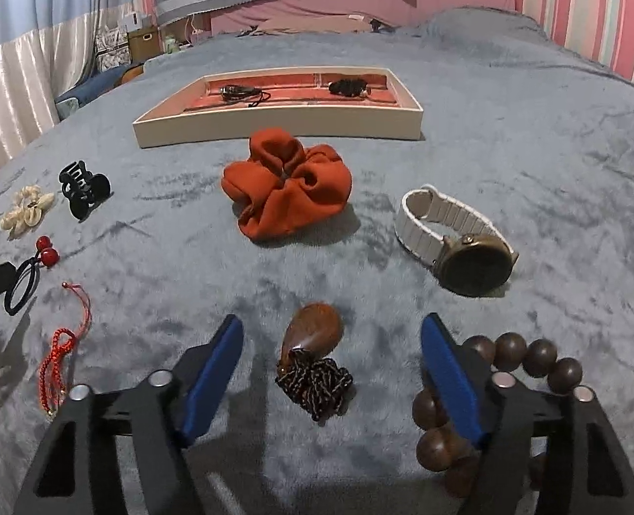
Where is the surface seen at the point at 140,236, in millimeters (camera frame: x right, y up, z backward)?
(-130, 14, -196)

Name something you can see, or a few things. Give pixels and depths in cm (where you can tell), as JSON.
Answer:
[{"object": "wooden bead bracelet", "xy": [510, 351]}, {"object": "orange scrunchie", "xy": [288, 187], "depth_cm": 17.4}, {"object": "red cord bracelet", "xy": [64, 352]}, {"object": "white box", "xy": [280, 126]}, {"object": "beaded cord", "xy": [313, 347]}, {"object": "grey bedspread", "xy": [550, 150], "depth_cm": 26.8}]

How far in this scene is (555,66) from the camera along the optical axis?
1.357 feet

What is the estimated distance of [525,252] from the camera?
18.1 centimetres

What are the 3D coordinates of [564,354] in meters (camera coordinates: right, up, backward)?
(0.143, -0.059, -0.127)

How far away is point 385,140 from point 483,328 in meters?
0.22

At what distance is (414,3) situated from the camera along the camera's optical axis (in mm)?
1283

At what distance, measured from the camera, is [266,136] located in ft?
0.68

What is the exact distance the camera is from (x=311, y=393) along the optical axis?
12.0 cm

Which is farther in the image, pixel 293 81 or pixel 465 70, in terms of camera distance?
pixel 465 70

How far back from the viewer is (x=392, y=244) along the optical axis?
7.52 inches

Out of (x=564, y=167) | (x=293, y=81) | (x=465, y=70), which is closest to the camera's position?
(x=564, y=167)

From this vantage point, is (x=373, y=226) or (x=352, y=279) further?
(x=373, y=226)

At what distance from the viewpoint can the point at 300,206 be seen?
0.580 ft

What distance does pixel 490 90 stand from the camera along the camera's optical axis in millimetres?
458

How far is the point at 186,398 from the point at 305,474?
0.07 m

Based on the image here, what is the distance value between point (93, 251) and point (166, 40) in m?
2.38

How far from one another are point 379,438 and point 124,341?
5.48 inches
